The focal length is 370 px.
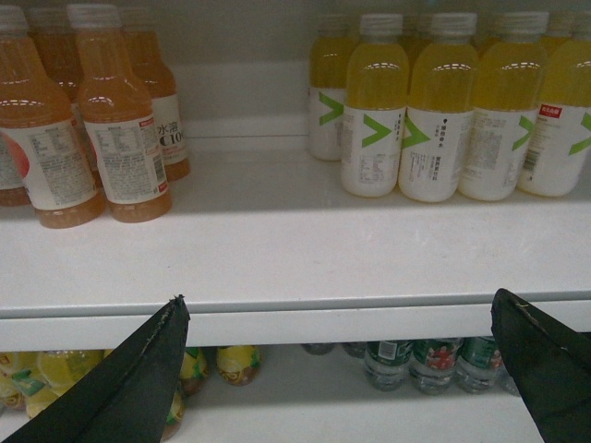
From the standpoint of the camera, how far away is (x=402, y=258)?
0.328 metres

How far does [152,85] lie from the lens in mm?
417

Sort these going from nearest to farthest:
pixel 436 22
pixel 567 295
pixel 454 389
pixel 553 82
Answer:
pixel 567 295 < pixel 436 22 < pixel 553 82 < pixel 454 389

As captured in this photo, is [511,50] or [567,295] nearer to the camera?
[567,295]

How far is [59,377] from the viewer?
15.75 inches

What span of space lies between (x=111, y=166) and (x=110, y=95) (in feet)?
0.213

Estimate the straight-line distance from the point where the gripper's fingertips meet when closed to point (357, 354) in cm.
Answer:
53.0

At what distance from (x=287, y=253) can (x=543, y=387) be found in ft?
0.871

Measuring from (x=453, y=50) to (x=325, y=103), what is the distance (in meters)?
0.173

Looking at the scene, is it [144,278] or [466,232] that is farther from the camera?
[466,232]

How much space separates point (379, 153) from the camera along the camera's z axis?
390mm

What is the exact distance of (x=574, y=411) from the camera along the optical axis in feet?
0.247

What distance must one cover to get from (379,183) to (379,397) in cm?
32.3

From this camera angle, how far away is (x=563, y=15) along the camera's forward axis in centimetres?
36.0

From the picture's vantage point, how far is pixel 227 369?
1.735 feet

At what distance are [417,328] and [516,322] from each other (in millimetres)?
212

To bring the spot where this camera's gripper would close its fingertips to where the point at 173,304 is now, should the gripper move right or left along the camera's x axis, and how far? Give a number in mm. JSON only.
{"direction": "left", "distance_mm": 42}

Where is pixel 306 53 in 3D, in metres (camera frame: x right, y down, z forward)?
(0.002, -0.243, 0.499)

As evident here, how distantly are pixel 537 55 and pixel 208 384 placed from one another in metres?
0.575

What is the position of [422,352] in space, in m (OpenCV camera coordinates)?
(0.159, 0.162, 0.504)

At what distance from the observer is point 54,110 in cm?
33.3

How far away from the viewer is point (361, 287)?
0.296m

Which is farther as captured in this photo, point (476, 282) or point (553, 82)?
point (553, 82)

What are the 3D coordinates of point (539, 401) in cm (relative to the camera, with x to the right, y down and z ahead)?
(5.3, 3.9, 8.5)

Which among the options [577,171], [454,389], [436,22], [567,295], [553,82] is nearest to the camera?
[567,295]

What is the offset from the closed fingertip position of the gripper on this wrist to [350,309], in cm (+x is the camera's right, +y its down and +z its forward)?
(2.6, 3.6, 18.4)

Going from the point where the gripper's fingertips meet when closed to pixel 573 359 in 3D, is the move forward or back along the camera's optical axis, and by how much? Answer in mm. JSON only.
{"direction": "back", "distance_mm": 26}
